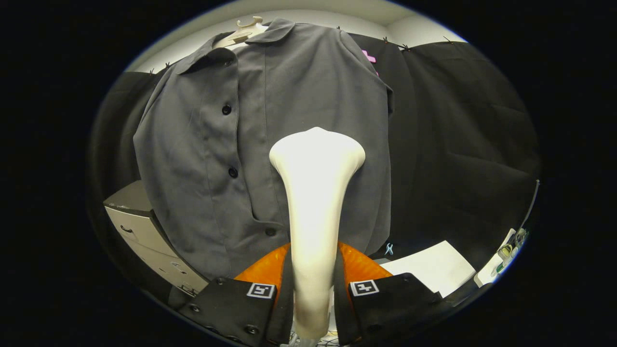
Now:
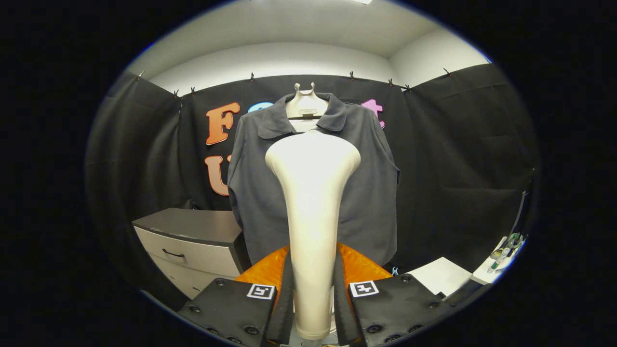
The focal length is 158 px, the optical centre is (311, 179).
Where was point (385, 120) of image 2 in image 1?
[380, 73]
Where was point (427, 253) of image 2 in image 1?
[425, 233]
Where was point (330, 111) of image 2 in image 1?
[270, 28]
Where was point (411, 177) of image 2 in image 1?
[411, 139]
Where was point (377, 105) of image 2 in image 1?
[370, 57]
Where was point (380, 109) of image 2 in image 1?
[373, 61]
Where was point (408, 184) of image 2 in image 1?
[407, 147]
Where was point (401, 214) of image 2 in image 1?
[397, 183]
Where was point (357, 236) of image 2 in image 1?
hidden
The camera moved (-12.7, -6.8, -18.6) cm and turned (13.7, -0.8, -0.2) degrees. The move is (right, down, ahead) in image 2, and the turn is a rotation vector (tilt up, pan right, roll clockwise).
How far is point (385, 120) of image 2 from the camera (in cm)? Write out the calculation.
Same point in image 1: (380, 73)
Lens distortion: too large to triangulate
Depth ~ 111.7 cm
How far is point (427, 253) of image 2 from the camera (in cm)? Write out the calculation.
Same point in image 1: (425, 233)
Lens distortion: too large to triangulate
Depth ~ 93.9 cm
